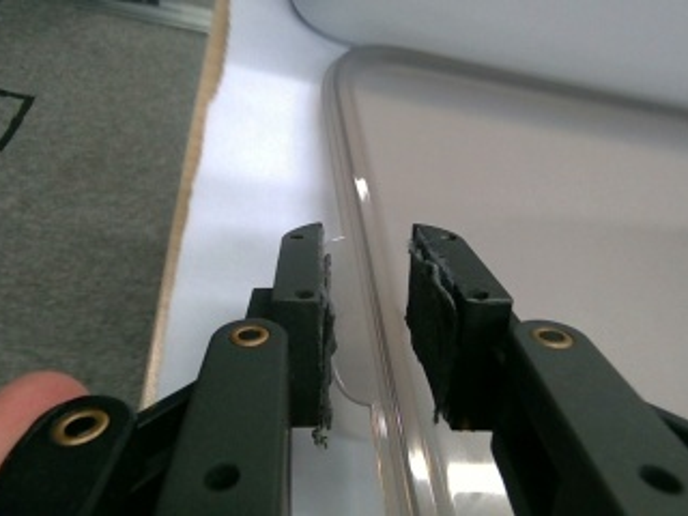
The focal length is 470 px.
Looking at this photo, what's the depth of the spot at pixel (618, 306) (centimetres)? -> 15
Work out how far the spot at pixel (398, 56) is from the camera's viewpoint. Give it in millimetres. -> 193
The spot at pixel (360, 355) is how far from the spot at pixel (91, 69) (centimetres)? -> 118
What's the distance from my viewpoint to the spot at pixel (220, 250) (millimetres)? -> 125
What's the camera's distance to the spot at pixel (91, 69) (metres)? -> 1.03
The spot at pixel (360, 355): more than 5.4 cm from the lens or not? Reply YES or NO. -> YES
